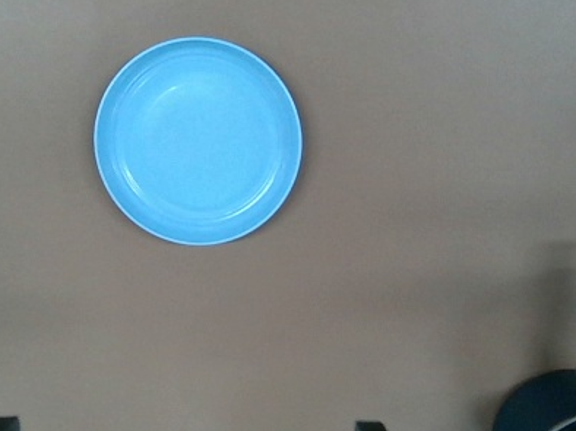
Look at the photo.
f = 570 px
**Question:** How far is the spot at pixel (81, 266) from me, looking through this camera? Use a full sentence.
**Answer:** As far as I can tell, the spot at pixel (81, 266) is 582 mm from the camera.

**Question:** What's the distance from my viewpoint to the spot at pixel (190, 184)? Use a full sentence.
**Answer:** The range from the camera to the spot at pixel (190, 184) is 560 mm.

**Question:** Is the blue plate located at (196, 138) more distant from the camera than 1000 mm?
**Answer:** no

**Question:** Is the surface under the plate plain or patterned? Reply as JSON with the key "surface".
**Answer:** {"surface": "plain"}

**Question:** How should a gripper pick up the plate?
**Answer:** Pinch it by the raised rim and lift it slowly, keeping it level.

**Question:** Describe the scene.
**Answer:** A round, light blue plate lies on a plain brownish surface, seen from above. A dark, rounded object is partly visible in the bottom right corner, with a soft shadow near it. Two small dark tips, probably the gripper's, poke in at the bottom edge.

